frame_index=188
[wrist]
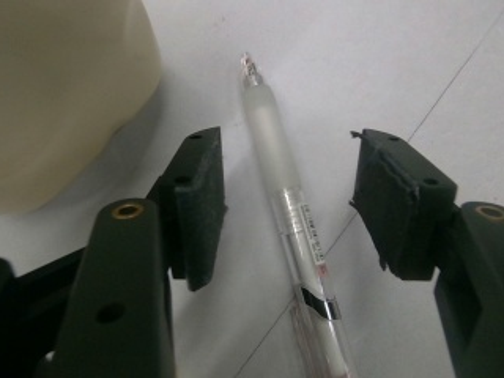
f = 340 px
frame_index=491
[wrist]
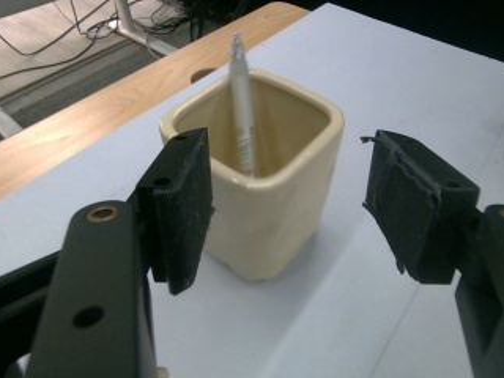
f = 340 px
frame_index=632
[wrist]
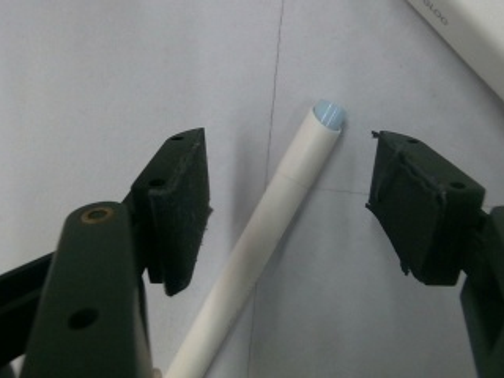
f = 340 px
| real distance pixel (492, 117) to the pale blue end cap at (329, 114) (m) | 0.05 |
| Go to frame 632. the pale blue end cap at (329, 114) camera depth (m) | 0.11 |
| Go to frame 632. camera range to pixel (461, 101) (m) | 0.11 |
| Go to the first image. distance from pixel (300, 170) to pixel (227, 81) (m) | 0.04 |
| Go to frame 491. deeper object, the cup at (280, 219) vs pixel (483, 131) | pixel (483, 131) |
